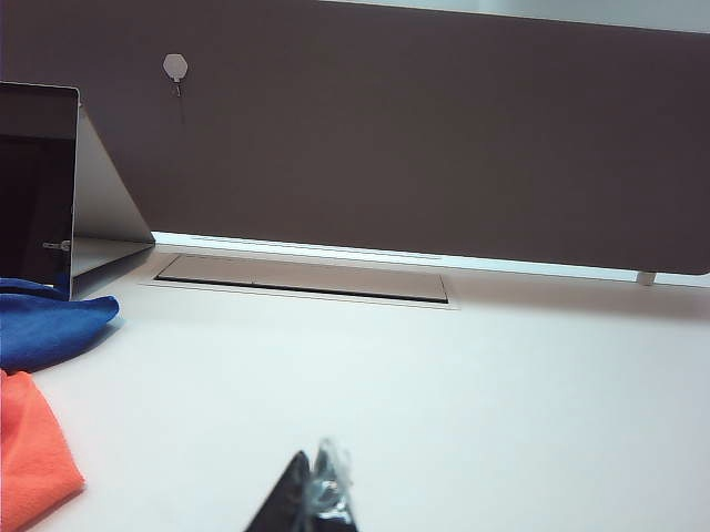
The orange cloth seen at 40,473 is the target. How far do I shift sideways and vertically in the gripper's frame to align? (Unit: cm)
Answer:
18.9 centimeters left; 18.8 centimeters down
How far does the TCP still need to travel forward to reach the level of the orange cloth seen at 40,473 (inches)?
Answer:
5.1 inches
